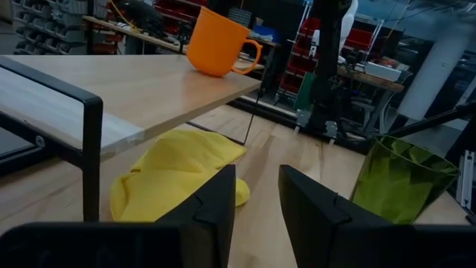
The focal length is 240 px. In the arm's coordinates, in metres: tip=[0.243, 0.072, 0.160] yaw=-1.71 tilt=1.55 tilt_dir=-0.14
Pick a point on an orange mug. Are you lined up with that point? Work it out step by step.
Orange mug: pixel (219, 39)
Spot straight below the gripper: (244, 228)
Gap right in the picture ≈ -0.060 m
Gap up in the picture ≈ 0.321 m
Picture right, in the arm's axes = (cos(yaw), sin(yaw)) = (cos(-1.71), sin(-1.71)) = (-0.139, -0.990)
Picture up, in the arm's axes = (-sin(yaw), cos(yaw)) = (0.990, -0.139)
Move = gap right × picture right + gap up × picture up = -0.060 × (-0.139, -0.990) + 0.321 × (0.990, -0.139) = (0.326, 0.015) m
Target = tip + move = (0.243, 0.072) + (0.326, 0.015) = (0.569, 0.087) m
Length of the move = √(0.326² + 0.015²) = 0.326 m
Lined up (within 0.02 m)? 0.326 ≥ 0.02, so no
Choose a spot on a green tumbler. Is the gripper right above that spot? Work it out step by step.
Green tumbler: pixel (407, 176)
Spot straight below the gripper: (244, 228)
Gap right in the picture ≈ 0.187 m
Gap up in the picture ≈ 0.133 m
Picture right, in the arm's axes = (cos(yaw), sin(yaw)) = (cos(-1.71), sin(-1.71)) = (-0.139, -0.990)
Picture up, in the arm's axes = (-sin(yaw), cos(yaw)) = (0.990, -0.139)
Move = gap right × picture right + gap up × picture up = 0.187 × (-0.139, -0.990) + 0.133 × (0.990, -0.139) = (0.106, -0.204) m
Target = tip + move = (0.243, 0.072) + (0.106, -0.204) = (0.349, -0.132) m
Length of the move = √(0.106² + (-0.204)²) = 0.230 m
Lined up (within 0.02 m)? 0.230 ≥ 0.02, so no
